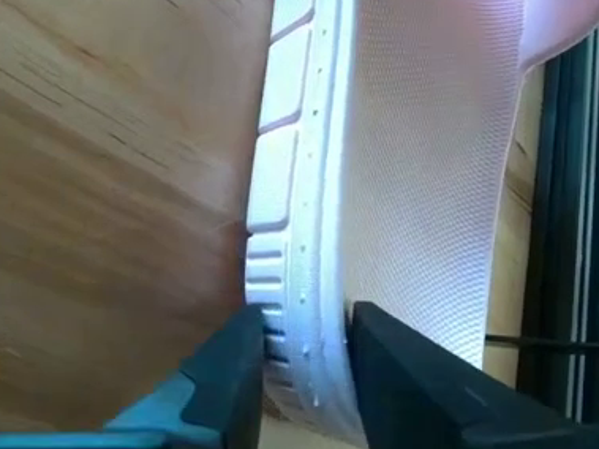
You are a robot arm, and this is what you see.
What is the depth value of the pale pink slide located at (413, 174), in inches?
roughly 6.1 inches

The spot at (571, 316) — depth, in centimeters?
roughly 23.9 centimeters

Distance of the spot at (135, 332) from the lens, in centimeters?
roughly 10.3 centimeters

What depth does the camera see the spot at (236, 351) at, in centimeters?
roughly 7.8 centimeters

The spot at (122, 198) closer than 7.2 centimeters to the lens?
no

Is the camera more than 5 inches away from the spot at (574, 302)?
yes

